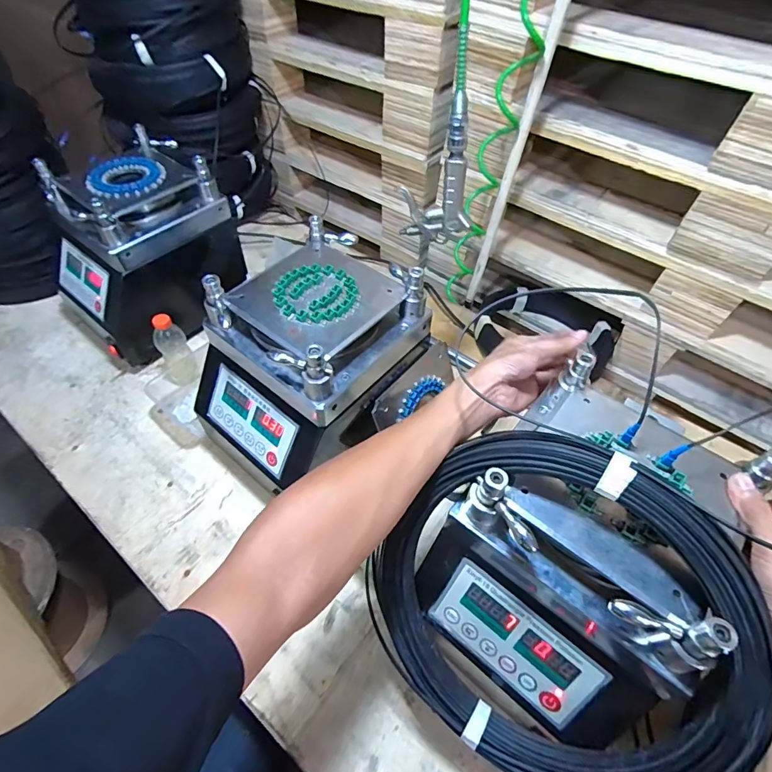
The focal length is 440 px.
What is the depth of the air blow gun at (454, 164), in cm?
53.9
